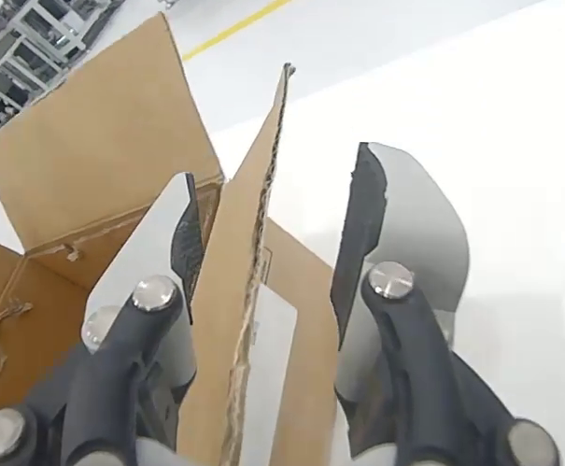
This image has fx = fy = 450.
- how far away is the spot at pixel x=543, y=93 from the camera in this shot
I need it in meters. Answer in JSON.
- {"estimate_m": 0.359}
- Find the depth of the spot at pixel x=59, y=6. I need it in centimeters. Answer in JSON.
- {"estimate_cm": 458.5}
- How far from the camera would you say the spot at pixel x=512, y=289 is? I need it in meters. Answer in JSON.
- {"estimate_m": 0.307}
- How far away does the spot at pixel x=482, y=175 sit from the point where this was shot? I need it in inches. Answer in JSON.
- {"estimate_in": 14.2}
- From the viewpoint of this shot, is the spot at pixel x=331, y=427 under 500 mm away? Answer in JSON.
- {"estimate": true}
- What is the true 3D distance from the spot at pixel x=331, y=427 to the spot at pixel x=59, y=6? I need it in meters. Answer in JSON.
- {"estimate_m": 5.557}
